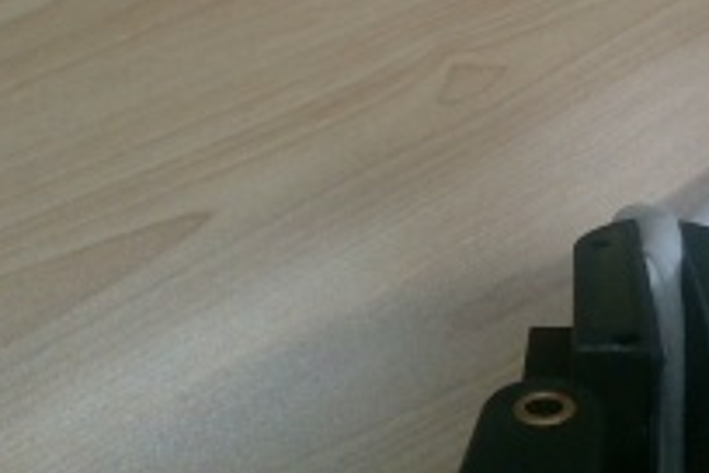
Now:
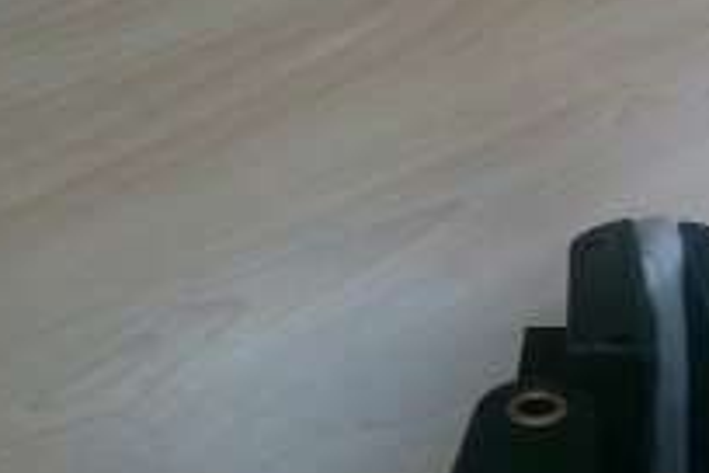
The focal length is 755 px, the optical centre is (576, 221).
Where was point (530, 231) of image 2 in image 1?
[308, 249]
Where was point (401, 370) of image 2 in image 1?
[101, 464]
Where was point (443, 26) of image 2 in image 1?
out of view
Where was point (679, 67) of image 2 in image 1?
[522, 28]
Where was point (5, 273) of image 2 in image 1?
out of view
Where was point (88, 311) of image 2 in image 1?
out of view
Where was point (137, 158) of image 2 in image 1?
out of view
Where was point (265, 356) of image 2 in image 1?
out of view
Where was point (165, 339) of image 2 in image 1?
out of view
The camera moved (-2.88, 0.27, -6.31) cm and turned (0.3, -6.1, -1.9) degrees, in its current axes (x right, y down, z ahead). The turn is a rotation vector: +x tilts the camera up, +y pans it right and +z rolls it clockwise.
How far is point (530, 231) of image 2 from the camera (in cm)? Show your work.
Match in image 1: (308, 249)
Lens distortion: small
With the camera's turn undone = (308, 249) rotated by (-0.3, 6.1, 1.9) degrees = (395, 245)
Disparity in x = 395 - 530 = -135 px
Pixels from centre = 395 - 576 = -181 px
Depth = (focal length * move right - pixels from centre * move ahead) / disparity = (755 * (-2.88) - (-181) * (-6.31)) / (-135) = (-2174.4 - 1142.11) / (-135) = -3316.51 / (-135) = 24.6 cm
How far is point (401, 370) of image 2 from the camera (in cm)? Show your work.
Match in image 1: (101, 464)
Lens distortion: small
With the camera's turn undone = (101, 464) rotated by (-0.3, 6.1, 1.9) degrees = (199, 440)
Disparity in x = 199 - 401 = -202 px
Pixels from centre = 199 - 576 = -377 px
Depth = (focal length * move right - pixels from centre * move ahead) / disparity = (755 * (-2.88) - (-377) * (-6.31)) / (-202) = (-2174.4 - 2378.87) / (-202) = -4553.27 / (-202) = 22.5 cm
